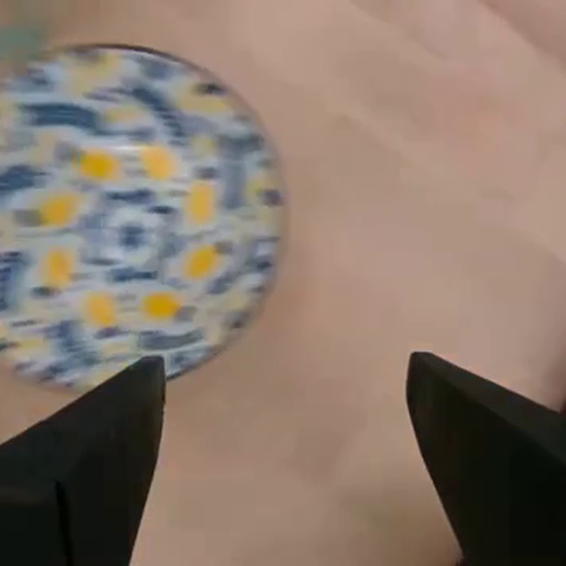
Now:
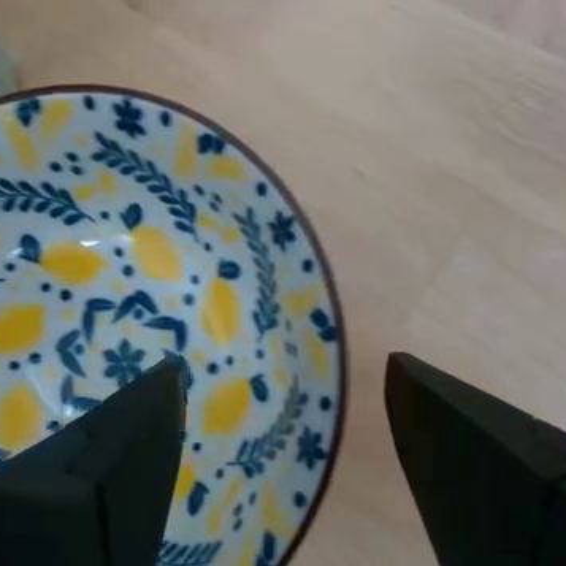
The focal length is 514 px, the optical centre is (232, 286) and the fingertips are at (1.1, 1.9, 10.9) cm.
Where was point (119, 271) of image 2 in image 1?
[134, 173]
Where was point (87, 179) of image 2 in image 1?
[119, 107]
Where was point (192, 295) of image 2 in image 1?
[183, 191]
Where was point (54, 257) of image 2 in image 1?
[90, 160]
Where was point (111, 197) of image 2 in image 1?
[134, 121]
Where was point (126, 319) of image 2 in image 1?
[136, 203]
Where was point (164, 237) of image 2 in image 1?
[168, 150]
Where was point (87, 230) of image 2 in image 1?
[115, 143]
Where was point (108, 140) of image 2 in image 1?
[138, 82]
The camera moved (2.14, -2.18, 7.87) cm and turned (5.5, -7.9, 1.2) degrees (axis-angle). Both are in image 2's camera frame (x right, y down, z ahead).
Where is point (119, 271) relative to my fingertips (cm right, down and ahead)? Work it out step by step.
Match in image 1: (134, 173)
Lens distortion: small
Without the rotation = (134, 173) rotated by (-5.5, 7.9, -1.2) degrees = (205, 227)
Parallax in x = 205 - 119 = 86 px
Pixels from centre = 205 - 232 = -27 px
Depth = (focal length · move right - pixels from centre · move ahead) / parallax = (514 · 2.14 - (-27) · 7.87) / 86 = (1099.96 - (-212.49)) / 86 = 1312.45 / 86 = 15.3 cm
Right of the camera = (x - centre x) · depth / focal length = (119 - 232) · 15.3 / 514 = -3.4 cm
Down from the camera = (y - centre y) · depth / focal length = (271 - 286) · 15.3 / 514 = -0.4 cm
Offset = (right, down, depth) - fingertips = (-3.4, -0.4, 15.3) - (1.1, 1.9, 10.9) = (-4.5, -2.3, 4.4) cm
Between the fingers? no
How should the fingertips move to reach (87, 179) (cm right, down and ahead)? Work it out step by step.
Match in image 1: (119, 107)
Lens distortion: small
Without the rotation = (119, 107) rotated by (-5.5, 7.9, -1.2) degrees = (191, 165)
Parallax in x = 191 - 87 = 104 px
Pixels from centre = 191 - 232 = -41 px
Depth = (focal length · move right - pixels from centre · move ahead) / parallax = (514 · 2.14 - (-41) · 7.87) / 104 = (1099.96 - (-322.67)) / 104 = 1422.63 / 104 = 13.7 cm
Right of the camera = (x - centre x) · depth / focal length = (87 - 232) · 13.7 / 514 = -3.9 cm
Down from the camera = (y - centre y) · depth / focal length = (179 - 286) · 13.7 / 514 = -2.9 cm
Offset = (right, down, depth) - fingertips = (-3.9, -2.9, 13.7) - (1.1, 1.9, 10.9) = (-5.0, -4.8, 2.8) cm
Between the fingers? no
